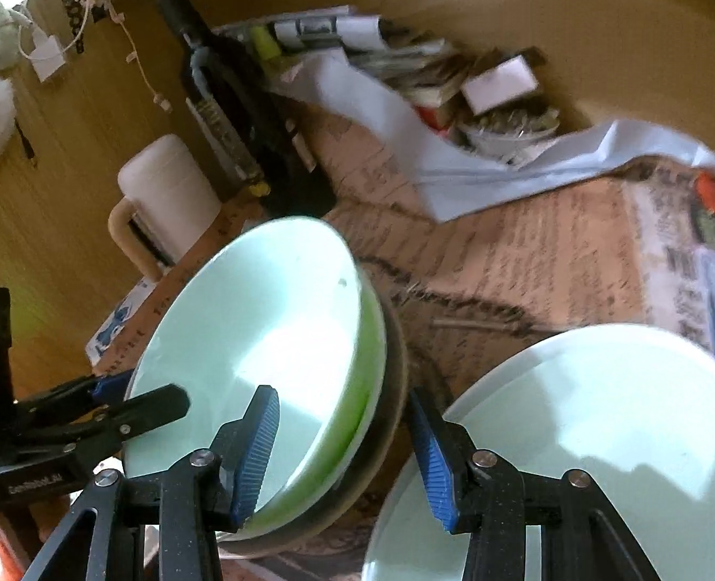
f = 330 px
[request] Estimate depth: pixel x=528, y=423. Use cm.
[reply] 11.4 centimeters.
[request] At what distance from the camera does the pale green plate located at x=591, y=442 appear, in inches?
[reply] 4.3 inches.
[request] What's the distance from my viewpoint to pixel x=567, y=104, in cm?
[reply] 26.8 centimeters.
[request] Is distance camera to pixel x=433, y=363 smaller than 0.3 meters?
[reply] Yes.
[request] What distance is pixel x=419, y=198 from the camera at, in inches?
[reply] 10.3 inches.
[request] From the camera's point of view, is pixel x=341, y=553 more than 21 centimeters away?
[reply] No.
